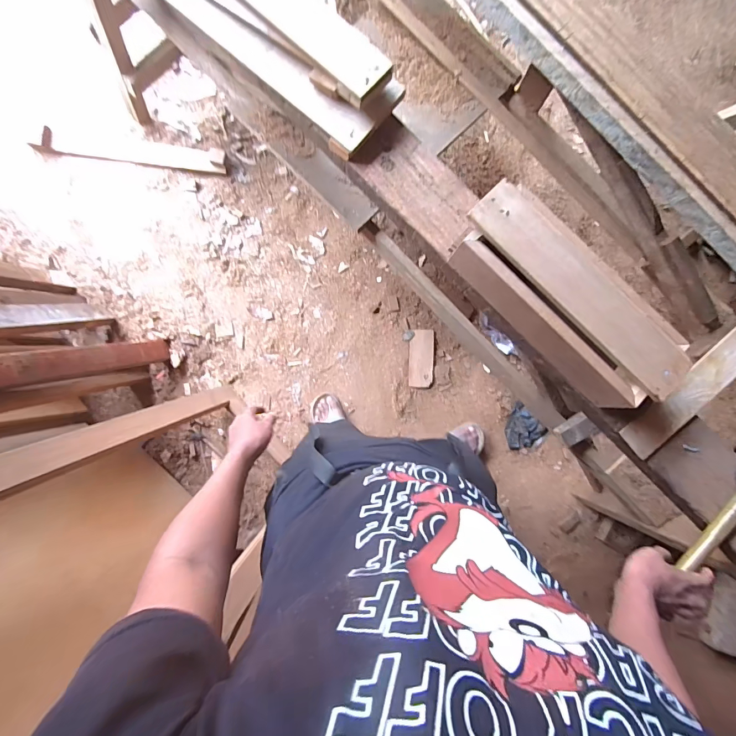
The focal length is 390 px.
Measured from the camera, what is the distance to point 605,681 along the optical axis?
22.0cm

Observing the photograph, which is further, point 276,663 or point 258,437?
point 258,437

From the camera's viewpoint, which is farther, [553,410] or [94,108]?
[94,108]

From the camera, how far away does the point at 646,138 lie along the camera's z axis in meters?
0.781

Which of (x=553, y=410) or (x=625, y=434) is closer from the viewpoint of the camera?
(x=625, y=434)

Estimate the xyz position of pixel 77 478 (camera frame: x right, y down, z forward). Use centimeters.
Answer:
(-80.2, 30.5, 106.5)

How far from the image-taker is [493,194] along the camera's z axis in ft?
2.058

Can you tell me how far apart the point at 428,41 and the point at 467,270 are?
0.777 m

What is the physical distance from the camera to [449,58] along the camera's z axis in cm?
102.7

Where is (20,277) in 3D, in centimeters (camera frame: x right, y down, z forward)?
(-103.8, -27.1, 115.5)

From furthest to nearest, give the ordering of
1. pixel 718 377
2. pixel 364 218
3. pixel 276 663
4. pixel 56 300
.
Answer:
pixel 56 300 > pixel 364 218 > pixel 718 377 > pixel 276 663

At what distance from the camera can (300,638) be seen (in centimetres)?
21.5

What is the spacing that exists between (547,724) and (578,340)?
0.563 metres

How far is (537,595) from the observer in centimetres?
30.0

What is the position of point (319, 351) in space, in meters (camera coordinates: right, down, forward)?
(-0.185, -0.062, 1.460)

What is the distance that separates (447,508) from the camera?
36.9 centimetres

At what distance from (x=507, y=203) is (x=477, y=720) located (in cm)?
64.4

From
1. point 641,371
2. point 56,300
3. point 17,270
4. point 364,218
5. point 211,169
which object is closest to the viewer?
point 641,371

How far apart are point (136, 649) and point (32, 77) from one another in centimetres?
202.6

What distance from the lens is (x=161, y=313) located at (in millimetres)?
1395

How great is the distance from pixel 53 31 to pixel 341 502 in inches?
80.37

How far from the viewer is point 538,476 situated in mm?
1457

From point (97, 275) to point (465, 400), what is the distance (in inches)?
55.89
